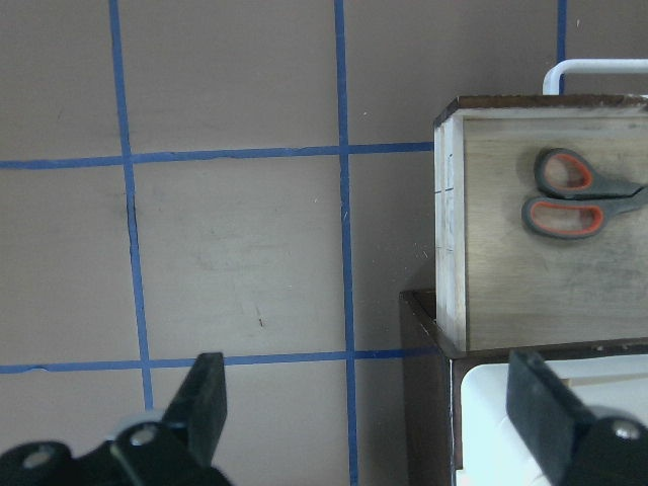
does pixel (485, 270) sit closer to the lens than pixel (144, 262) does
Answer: yes
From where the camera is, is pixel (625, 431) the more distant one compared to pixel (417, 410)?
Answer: no
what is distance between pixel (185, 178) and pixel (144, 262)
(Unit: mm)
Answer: 107
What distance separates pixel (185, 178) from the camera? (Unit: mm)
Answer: 526
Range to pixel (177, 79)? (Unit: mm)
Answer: 512
